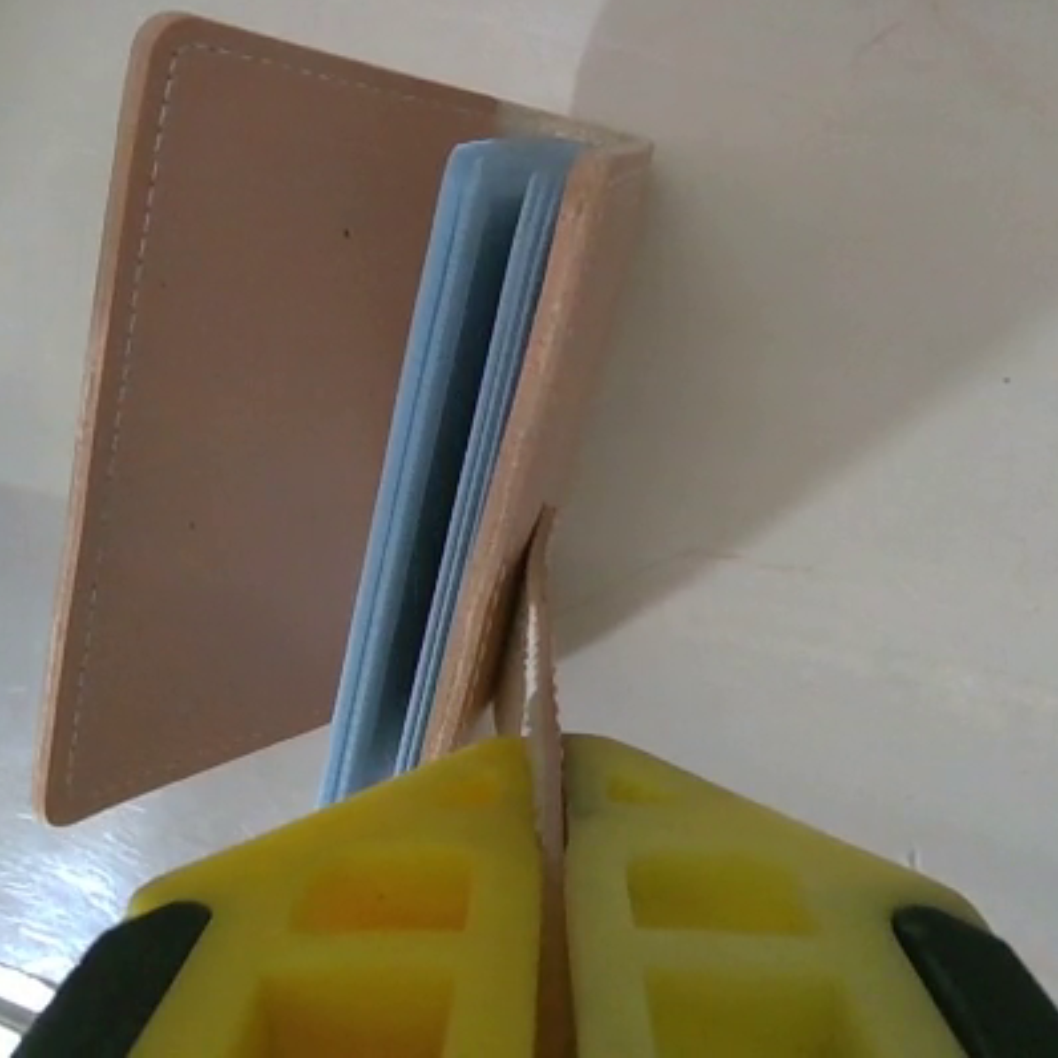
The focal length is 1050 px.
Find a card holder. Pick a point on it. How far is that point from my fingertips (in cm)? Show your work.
Where the fingertips would meet: at (552, 793), depth ≈ 9.4 cm
Card holder: at (280, 166), depth ≈ 12.4 cm
Forward = object depth - fingertip depth = 12.4 - 9.4 = 3.0 cm
Right of the fingertips ≈ -3.2 cm
Down from the fingertips ≈ -6.4 cm
Straight-line distance = √(forward² + right² + down²) = √(3.0² + (-3.2)² + (-6.4)²) = 7.8 cm
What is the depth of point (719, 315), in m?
0.160
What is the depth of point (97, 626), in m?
0.127
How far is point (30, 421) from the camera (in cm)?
20.7
